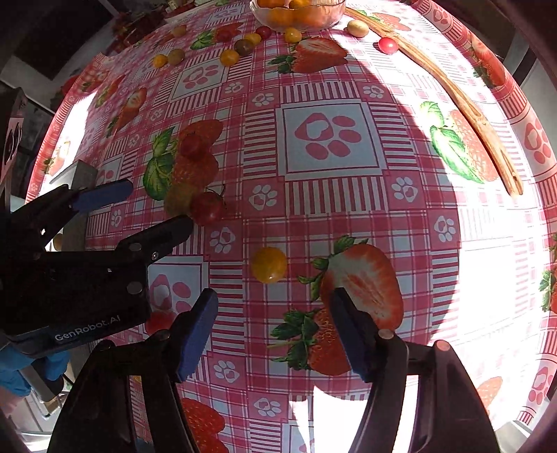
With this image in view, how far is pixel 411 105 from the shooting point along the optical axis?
13.0 cm

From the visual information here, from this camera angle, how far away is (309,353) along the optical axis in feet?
0.40

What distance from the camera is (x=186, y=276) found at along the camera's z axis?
148 mm

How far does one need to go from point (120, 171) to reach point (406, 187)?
0.28 metres

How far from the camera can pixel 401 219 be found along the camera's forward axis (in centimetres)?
12.1

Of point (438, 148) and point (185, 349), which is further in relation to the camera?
point (438, 148)

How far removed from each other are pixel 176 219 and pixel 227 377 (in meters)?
0.12

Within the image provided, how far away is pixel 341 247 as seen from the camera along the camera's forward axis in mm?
127

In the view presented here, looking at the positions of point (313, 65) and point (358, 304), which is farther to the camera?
point (313, 65)

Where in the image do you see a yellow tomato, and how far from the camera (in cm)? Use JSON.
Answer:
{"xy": [268, 264], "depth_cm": 12.2}

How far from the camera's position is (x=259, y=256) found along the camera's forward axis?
12.6cm

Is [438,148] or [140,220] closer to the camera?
[438,148]

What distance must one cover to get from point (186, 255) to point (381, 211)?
0.14m

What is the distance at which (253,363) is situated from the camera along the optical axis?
0.13 metres

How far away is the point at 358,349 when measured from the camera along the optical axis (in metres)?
0.07

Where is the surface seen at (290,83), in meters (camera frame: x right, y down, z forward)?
(0.016, -0.140, 0.158)

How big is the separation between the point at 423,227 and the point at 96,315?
18.5 centimetres

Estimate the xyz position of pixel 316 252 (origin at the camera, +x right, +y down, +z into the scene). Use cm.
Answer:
(2.7, 0.9, 13.1)
